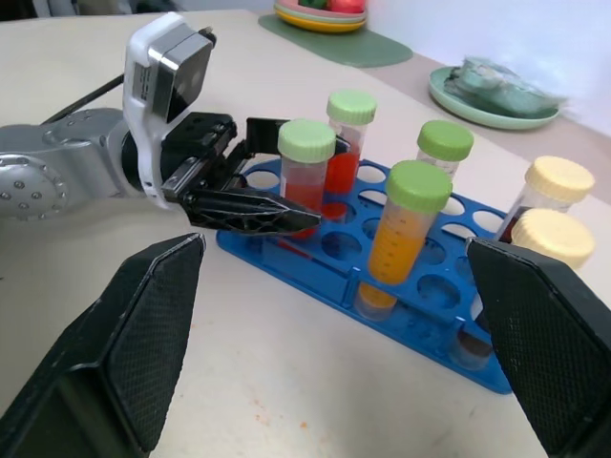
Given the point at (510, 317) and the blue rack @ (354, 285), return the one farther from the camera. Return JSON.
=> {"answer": "blue rack @ (354, 285)"}
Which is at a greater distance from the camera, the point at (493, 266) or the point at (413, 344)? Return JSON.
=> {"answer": "point at (413, 344)"}
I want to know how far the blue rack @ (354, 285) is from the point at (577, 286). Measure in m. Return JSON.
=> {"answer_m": 0.187}
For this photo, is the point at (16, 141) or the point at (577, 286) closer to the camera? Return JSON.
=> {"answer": "point at (577, 286)"}
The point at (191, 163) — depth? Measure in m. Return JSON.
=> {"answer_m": 0.230}
